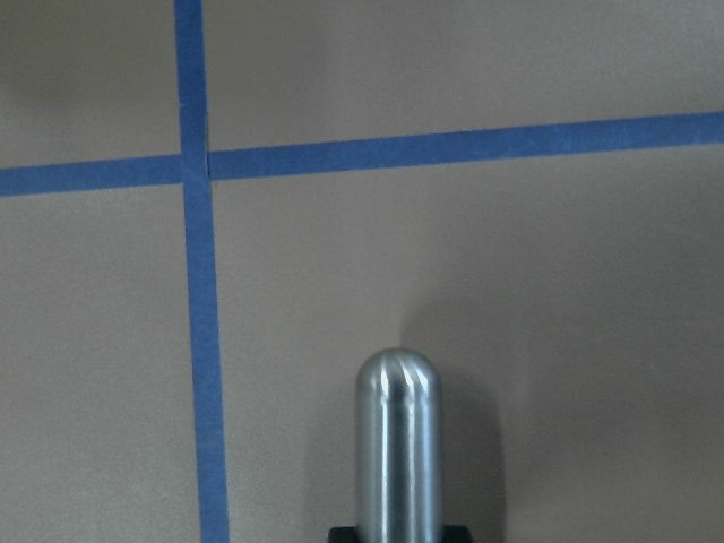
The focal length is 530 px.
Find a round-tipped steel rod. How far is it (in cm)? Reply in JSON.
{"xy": [398, 381], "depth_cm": 15.3}
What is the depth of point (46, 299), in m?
0.182
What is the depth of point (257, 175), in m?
0.174
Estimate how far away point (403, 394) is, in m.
0.152
